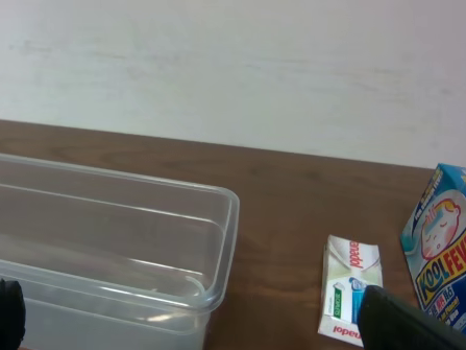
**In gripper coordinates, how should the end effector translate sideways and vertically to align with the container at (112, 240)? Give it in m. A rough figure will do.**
0.08 m left, 0.12 m down

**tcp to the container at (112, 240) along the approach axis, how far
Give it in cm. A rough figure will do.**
22 cm

